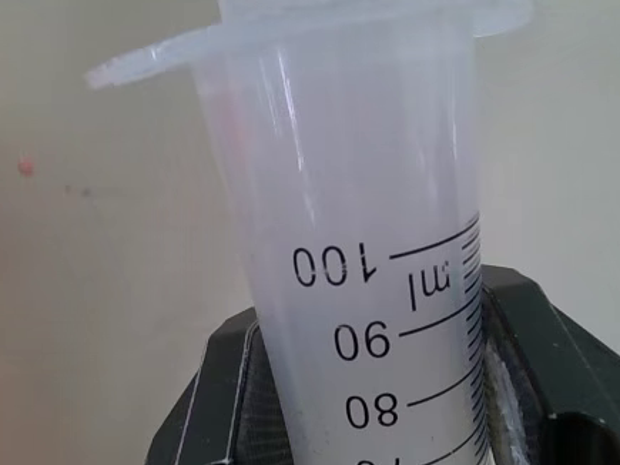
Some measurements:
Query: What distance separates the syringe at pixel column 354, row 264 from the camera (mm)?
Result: 69 millimeters.
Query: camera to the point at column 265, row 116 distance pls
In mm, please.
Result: 68 millimeters.
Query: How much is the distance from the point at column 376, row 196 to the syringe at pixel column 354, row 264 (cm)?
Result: 0.9 centimeters.
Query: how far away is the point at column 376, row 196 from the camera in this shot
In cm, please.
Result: 6.8 centimeters.
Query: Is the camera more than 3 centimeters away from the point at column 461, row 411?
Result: Yes.
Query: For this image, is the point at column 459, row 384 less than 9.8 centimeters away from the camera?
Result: Yes.
